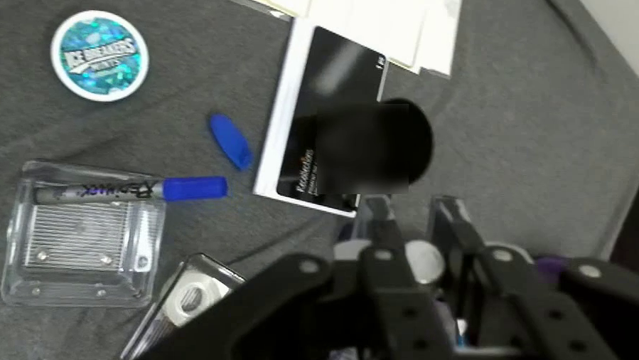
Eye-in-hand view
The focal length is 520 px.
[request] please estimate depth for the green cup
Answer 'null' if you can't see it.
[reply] null
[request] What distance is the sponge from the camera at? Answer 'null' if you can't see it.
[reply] null
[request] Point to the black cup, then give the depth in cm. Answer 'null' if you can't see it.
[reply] (418, 137), 50.1 cm
